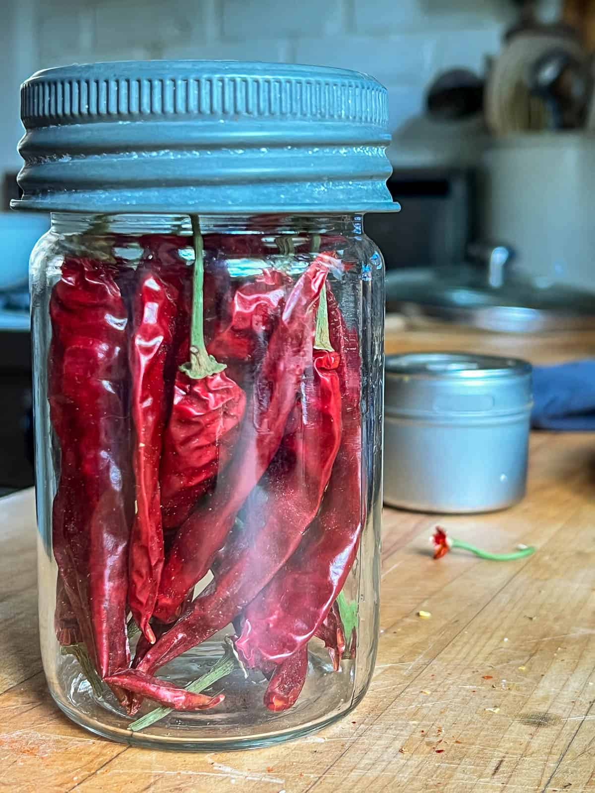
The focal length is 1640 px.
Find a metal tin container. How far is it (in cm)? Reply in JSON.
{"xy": [455, 432], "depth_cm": 53.4}
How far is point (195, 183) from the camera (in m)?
0.32
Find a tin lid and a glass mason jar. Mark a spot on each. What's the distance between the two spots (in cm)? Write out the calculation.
Tin lid: pixel (203, 140), depth ≈ 32.2 cm
Glass mason jar: pixel (202, 452), depth ≈ 34.3 cm
Offset in the image plane ≈ 6.2 cm
Depth offset = 34.3 − 32.2 = 2.1 cm
Total distance = √(offset in the image plane² + depth offset²) = √(6.2² + 2.1²) = 6.5 cm
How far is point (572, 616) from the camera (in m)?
0.43
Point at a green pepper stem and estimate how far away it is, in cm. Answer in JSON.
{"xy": [198, 329], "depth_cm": 33.8}
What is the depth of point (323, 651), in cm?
38.1
